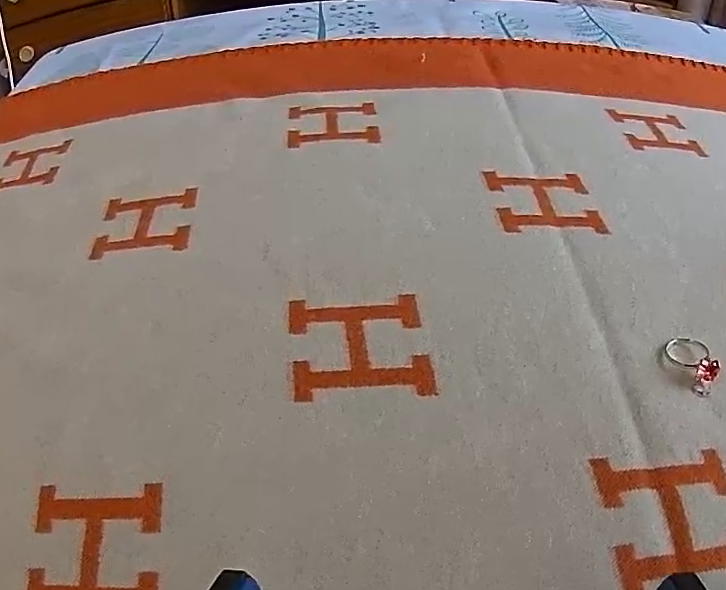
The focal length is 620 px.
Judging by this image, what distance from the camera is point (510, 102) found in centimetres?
32.3

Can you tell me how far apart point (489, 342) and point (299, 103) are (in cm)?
19.2

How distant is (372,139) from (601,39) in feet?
0.763

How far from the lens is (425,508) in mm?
163

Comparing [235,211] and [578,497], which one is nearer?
[578,497]

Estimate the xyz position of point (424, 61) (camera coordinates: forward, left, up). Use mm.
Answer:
(363, -33, 146)

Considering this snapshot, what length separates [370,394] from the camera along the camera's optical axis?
19.1 centimetres

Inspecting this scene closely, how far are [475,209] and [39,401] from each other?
0.186 metres

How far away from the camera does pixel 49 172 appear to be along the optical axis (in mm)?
306

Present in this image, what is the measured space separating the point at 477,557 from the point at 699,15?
1.062 meters

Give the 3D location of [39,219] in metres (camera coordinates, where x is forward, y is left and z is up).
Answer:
(0.275, 0.160, 0.044)

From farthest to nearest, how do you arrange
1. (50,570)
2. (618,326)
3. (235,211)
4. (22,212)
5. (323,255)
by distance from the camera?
(22,212)
(235,211)
(323,255)
(618,326)
(50,570)

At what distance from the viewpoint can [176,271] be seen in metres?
0.238

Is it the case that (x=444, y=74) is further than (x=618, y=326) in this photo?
Yes

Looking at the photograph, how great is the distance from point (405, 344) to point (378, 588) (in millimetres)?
83

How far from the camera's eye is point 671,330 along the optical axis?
205 mm

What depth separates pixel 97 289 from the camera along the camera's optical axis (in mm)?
235

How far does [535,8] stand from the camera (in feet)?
1.489

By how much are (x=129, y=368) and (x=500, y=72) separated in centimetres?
27.0

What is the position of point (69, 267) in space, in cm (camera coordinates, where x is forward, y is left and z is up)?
(24.7, 12.7, 1.7)

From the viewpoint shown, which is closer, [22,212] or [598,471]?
[598,471]

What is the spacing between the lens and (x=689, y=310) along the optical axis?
0.212 meters

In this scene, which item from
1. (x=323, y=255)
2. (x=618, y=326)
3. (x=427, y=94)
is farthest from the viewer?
(x=427, y=94)
